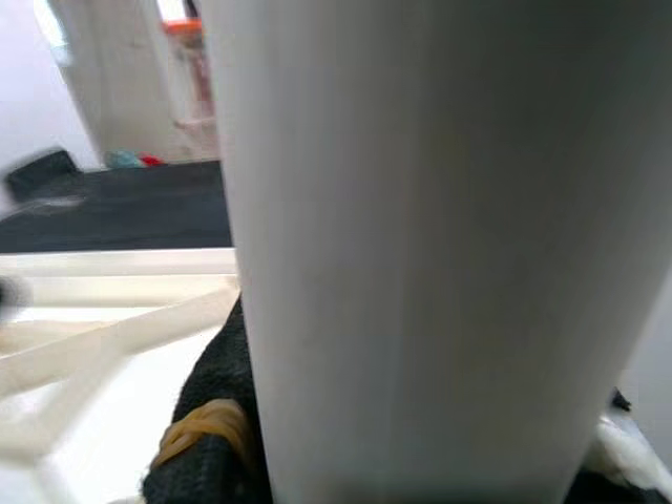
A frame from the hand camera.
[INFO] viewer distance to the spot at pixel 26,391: 13.5 inches
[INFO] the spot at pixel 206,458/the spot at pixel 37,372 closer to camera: The spot at pixel 206,458
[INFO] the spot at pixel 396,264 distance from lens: 1.9 inches
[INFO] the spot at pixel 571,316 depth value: 2.0 inches
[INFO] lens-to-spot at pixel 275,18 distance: 1.8 inches
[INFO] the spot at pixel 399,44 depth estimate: 1.7 inches
